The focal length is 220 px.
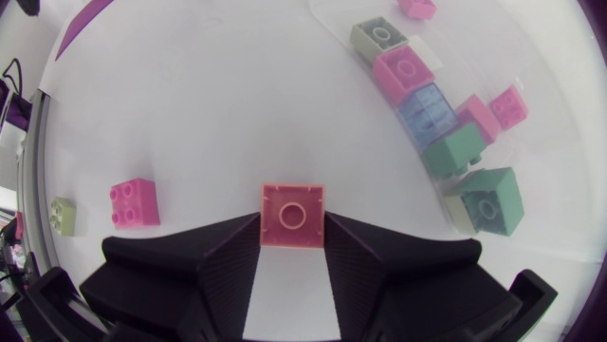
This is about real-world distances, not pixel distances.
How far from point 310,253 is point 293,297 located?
31 millimetres

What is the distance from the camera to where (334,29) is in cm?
15.9

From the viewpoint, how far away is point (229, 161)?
0.436ft

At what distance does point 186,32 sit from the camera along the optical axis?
0.17 m

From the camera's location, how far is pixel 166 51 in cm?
16.2

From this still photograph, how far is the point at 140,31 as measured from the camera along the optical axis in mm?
177

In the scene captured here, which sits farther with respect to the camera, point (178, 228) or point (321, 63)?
point (321, 63)

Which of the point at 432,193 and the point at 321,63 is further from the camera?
the point at 321,63

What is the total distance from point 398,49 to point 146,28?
270mm

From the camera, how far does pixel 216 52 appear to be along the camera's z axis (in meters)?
0.16

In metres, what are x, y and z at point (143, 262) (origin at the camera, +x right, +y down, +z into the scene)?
(-0.032, 0.021, 0.033)

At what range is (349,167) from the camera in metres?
0.13

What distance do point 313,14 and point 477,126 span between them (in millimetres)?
163

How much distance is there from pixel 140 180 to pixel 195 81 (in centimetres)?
8.6

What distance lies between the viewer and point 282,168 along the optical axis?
13.1 centimetres

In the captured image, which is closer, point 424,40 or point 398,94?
point 398,94

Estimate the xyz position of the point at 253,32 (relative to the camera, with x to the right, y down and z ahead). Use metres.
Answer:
(-0.036, -0.110, 0.161)
